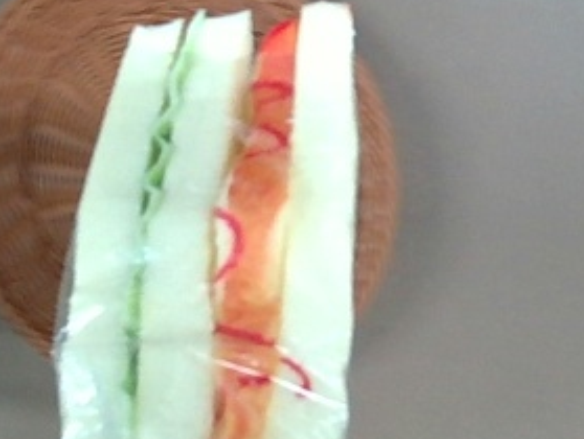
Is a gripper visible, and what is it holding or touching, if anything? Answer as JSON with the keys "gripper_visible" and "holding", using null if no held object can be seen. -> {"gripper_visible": false, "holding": null}
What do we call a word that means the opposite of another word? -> A word that means the opposite of another is called an antonym.
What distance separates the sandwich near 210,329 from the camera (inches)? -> ~5.5 inches
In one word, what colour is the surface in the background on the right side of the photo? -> Grey
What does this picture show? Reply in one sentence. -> A wrapped sandwich with white bread and layered fillings lies over a round woven basket on a plain grey surface.
